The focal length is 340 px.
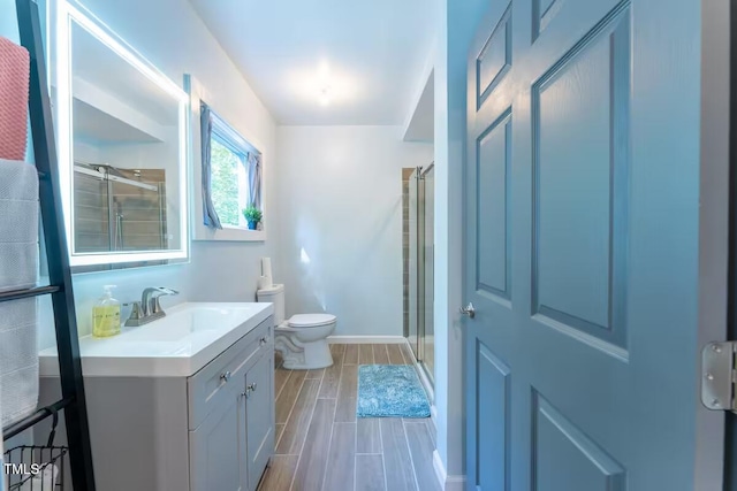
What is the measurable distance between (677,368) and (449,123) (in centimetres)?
135

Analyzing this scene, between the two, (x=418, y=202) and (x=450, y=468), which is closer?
(x=450, y=468)

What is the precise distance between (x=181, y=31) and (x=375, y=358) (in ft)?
9.75

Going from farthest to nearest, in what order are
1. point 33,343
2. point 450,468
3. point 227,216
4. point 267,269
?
1. point 267,269
2. point 227,216
3. point 450,468
4. point 33,343

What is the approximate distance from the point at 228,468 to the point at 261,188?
7.87 feet

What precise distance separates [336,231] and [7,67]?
119 inches

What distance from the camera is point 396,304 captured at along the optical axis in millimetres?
3824

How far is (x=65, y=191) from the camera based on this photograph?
45.2 inches

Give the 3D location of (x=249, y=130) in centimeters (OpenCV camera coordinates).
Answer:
(-99, -95, 281)

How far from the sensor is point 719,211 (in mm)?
429

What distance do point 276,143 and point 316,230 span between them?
41.7 inches

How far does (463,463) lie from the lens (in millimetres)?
1614

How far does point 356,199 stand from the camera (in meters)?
3.79

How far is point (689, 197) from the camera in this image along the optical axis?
1.48ft

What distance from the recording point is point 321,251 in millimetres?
3797

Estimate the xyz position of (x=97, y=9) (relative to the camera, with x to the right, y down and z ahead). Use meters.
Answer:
(-1.01, -0.88, 1.26)

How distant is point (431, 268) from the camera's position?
9.11ft

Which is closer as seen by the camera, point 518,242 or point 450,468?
point 518,242

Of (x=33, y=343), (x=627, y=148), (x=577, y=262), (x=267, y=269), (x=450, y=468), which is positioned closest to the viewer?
(x=627, y=148)

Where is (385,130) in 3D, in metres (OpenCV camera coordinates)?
(0.19, -1.28, 3.78)

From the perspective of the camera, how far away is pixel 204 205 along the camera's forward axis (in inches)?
78.7

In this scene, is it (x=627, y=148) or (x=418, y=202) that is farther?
(x=418, y=202)

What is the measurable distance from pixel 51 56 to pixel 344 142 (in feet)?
9.33
